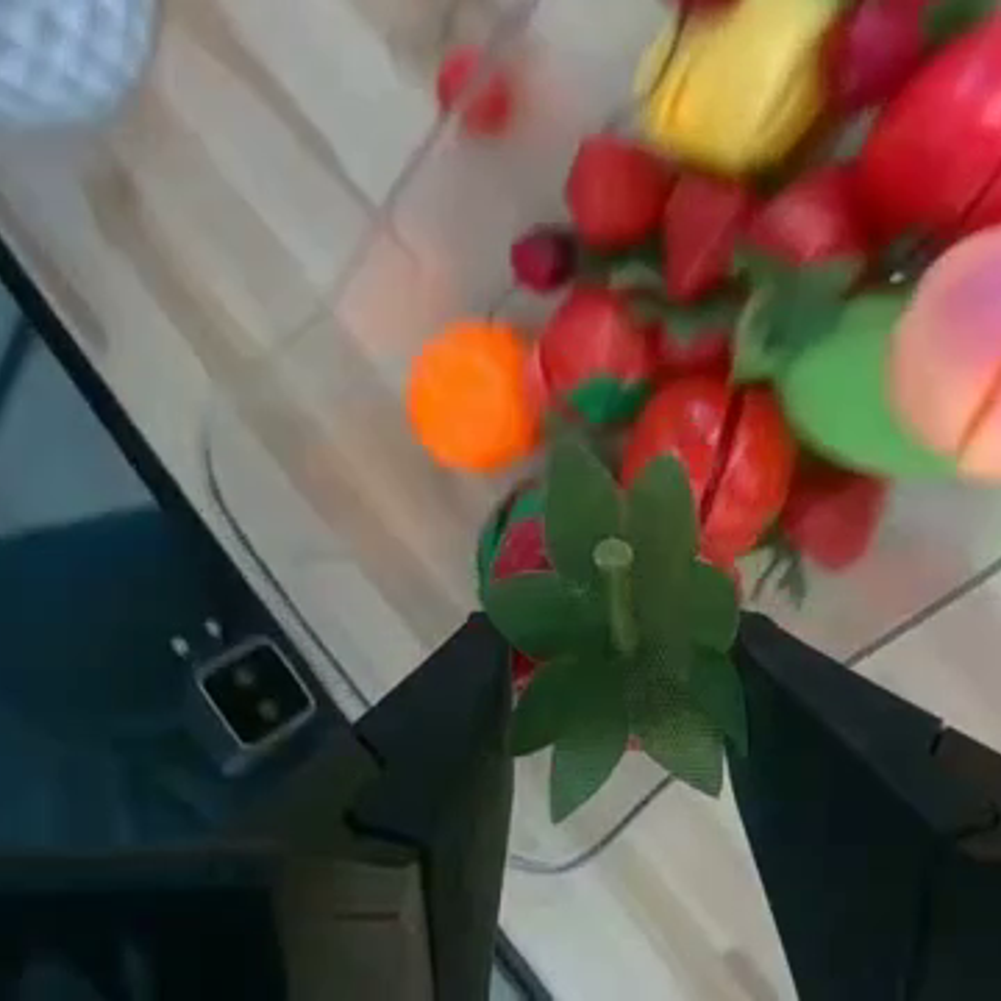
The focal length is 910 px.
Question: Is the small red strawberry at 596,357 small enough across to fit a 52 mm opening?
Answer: yes

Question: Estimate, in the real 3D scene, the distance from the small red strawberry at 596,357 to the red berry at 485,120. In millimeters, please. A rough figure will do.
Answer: 99

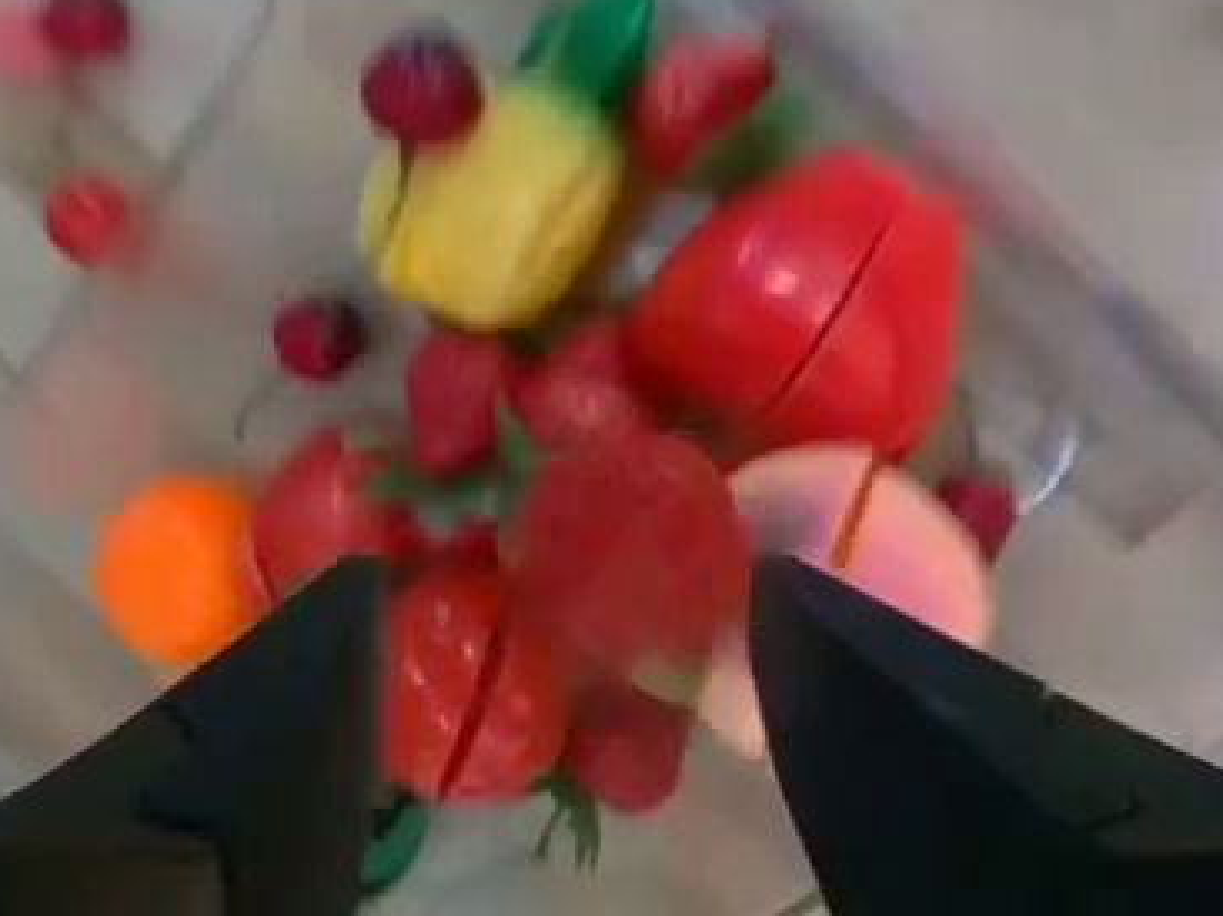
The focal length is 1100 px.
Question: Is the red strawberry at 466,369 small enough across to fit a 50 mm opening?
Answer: yes

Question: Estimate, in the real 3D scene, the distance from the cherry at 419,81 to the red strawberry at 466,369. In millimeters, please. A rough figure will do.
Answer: 57

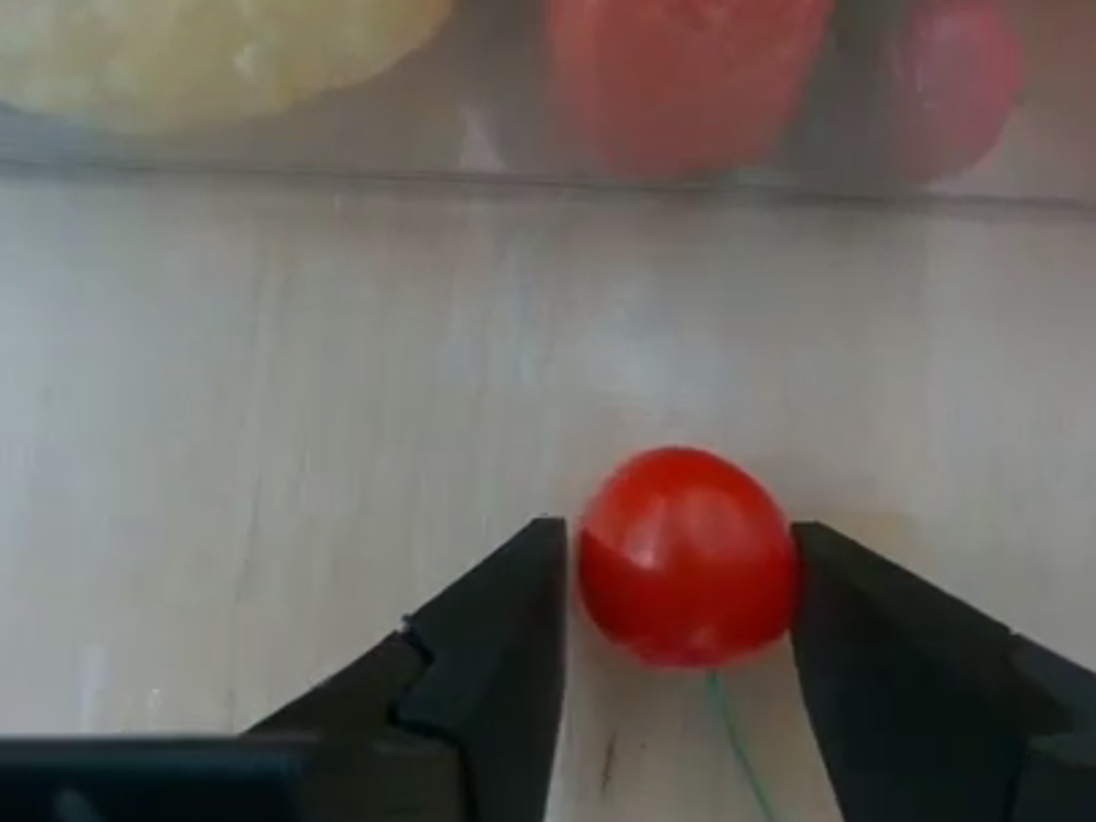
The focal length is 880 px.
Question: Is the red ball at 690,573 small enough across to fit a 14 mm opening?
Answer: no

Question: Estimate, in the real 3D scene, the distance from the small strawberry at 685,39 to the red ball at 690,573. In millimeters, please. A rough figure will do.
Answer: 54

